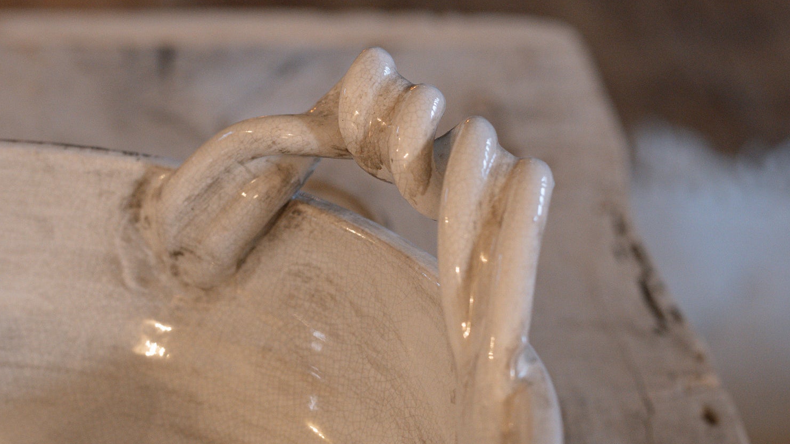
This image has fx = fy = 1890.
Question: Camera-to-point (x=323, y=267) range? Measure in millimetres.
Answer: 546 millimeters

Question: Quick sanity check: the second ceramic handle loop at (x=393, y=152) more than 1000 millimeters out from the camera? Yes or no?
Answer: no

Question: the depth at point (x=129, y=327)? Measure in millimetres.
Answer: 576 millimeters

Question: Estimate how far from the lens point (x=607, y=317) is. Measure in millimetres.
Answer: 656 millimeters

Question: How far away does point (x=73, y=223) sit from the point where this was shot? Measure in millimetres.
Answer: 572 millimeters

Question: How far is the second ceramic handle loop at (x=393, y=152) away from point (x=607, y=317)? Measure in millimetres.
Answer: 191 millimeters

